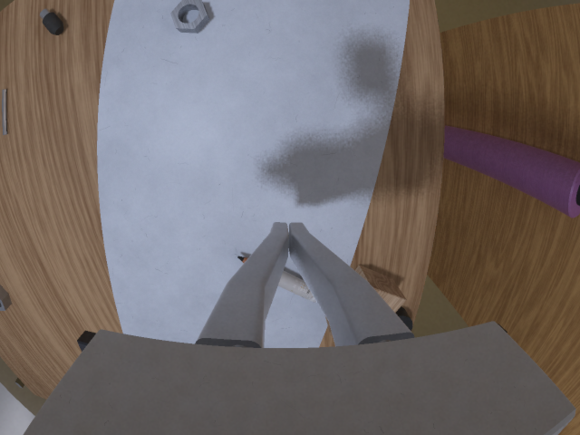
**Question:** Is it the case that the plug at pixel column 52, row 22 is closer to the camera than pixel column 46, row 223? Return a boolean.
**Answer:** true

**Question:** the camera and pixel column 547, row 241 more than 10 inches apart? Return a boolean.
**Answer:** true

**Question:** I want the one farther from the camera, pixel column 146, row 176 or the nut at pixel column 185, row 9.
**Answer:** pixel column 146, row 176

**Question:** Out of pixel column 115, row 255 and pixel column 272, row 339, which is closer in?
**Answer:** pixel column 115, row 255

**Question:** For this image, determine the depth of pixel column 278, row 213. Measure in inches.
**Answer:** 9.3

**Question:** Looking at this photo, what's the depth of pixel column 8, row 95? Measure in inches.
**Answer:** 5.9

